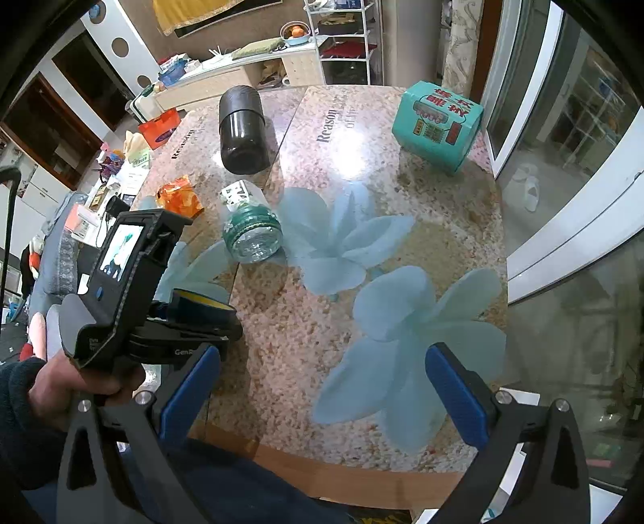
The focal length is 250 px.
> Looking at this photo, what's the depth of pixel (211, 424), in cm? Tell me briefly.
That's 23.8 cm.
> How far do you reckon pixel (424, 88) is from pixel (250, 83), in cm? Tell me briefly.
~188.2 cm
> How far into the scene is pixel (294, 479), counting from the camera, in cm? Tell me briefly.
Approximately 20.4 cm.
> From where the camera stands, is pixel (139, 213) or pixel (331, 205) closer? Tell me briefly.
Looks like pixel (139, 213).
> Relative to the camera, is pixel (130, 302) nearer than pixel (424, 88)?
Yes.
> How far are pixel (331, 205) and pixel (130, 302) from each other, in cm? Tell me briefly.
~24.4 cm
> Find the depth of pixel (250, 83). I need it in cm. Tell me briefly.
It's roughly 144.3 cm from the lens.
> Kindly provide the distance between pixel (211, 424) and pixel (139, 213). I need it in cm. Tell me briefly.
Around 24.8 cm.
